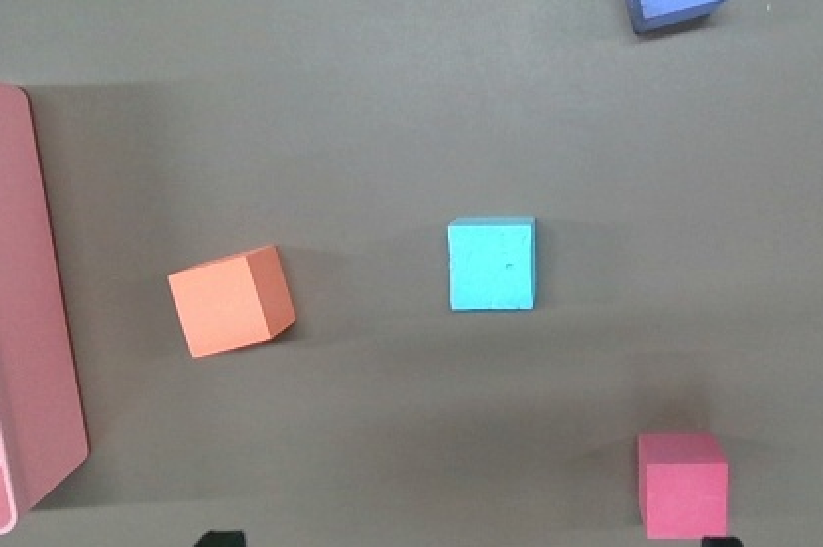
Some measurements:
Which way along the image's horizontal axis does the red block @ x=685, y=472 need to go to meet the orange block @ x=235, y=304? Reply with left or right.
left
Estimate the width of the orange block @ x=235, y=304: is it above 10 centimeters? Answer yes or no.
no
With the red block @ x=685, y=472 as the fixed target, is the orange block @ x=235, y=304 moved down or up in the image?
down
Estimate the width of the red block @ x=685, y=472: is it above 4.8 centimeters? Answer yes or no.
yes
